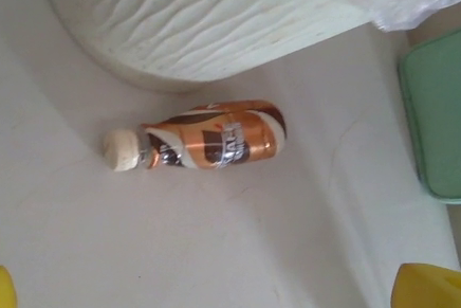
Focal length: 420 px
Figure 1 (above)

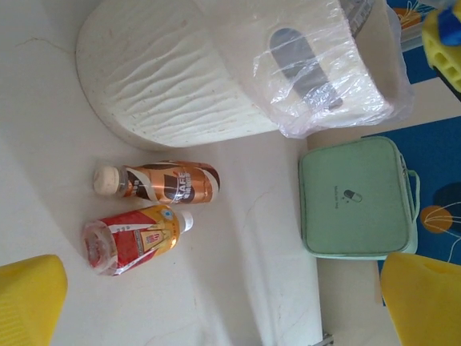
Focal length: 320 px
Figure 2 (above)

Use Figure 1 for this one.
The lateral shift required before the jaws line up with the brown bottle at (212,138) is 1.1 cm to the right.
